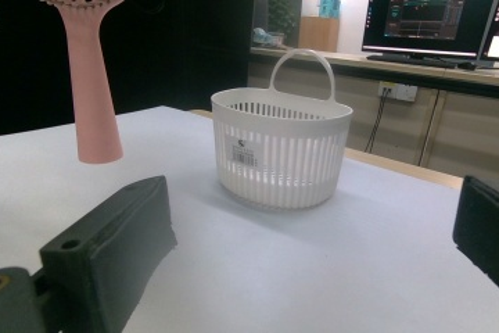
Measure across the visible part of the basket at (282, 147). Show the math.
Real size ≈ 14.2 cm
Edge pixels: (215, 135), (349, 124)
Size in pixels = √((349 − 215)² + (135 − 124)²) = 134 px
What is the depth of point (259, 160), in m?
0.294
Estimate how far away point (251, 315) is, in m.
0.200
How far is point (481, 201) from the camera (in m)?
0.079
